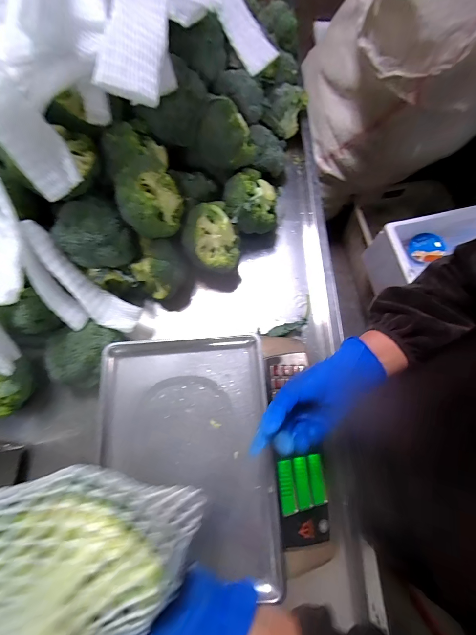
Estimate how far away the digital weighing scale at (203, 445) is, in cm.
41.6
